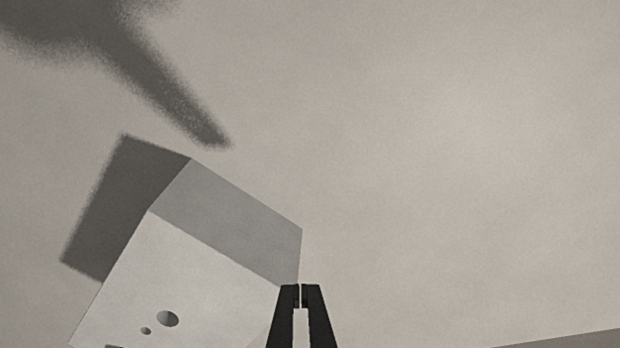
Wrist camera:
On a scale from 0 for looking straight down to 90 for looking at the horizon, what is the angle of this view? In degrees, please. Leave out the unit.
25

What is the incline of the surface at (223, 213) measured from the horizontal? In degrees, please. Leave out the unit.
90

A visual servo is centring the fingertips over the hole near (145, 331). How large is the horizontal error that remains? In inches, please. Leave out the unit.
5

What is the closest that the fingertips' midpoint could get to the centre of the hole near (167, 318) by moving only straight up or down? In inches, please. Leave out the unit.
4

